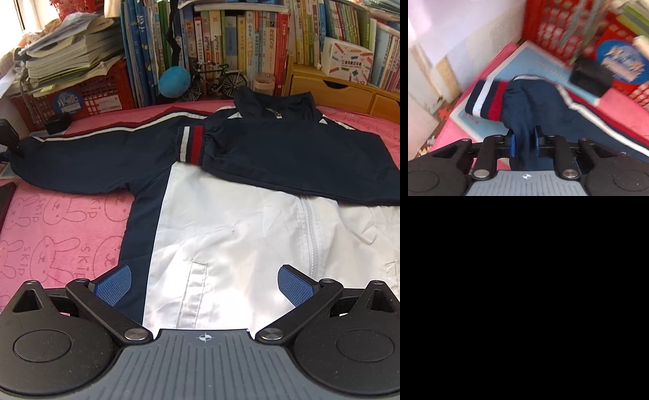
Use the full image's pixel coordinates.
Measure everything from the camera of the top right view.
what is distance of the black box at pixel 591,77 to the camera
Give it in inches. Roughly 8.7 inches from the viewpoint.
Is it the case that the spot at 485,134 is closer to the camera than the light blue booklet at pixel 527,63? yes
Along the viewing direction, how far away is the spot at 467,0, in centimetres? Close to 11.8 centimetres.
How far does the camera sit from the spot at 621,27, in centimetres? Depth: 17.1 centimetres.
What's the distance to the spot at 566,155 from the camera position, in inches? I'd say 3.0 inches.
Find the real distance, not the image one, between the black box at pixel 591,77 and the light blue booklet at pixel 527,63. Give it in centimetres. Straight line: 10.7 centimetres.
